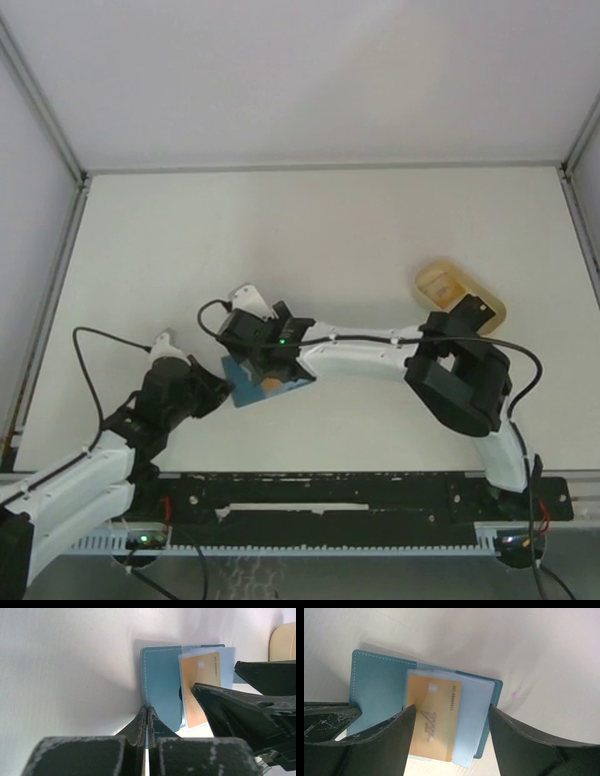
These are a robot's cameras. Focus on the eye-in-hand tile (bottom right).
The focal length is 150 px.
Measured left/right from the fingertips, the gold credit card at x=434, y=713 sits 1.7 cm left.
